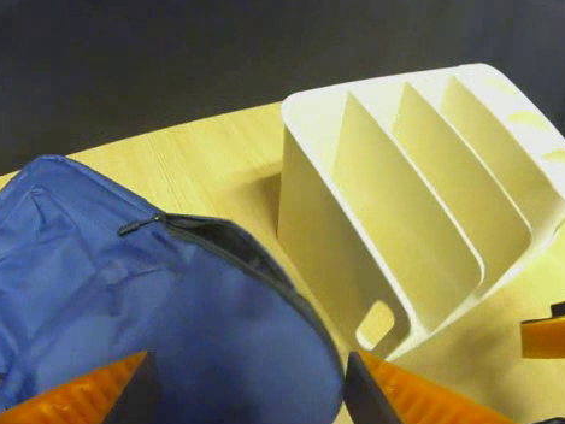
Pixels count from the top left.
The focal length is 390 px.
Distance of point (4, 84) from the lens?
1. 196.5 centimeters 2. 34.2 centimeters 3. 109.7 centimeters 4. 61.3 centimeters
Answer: 2. 34.2 centimeters
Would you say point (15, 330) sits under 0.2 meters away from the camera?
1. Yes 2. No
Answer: 2. No
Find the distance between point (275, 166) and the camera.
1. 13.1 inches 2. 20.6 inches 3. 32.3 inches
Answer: 2. 20.6 inches
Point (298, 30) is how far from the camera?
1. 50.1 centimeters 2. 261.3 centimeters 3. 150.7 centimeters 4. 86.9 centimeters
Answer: 1. 50.1 centimeters
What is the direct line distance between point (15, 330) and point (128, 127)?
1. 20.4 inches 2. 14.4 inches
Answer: 2. 14.4 inches
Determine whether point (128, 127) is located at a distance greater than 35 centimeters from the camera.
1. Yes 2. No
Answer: 1. Yes
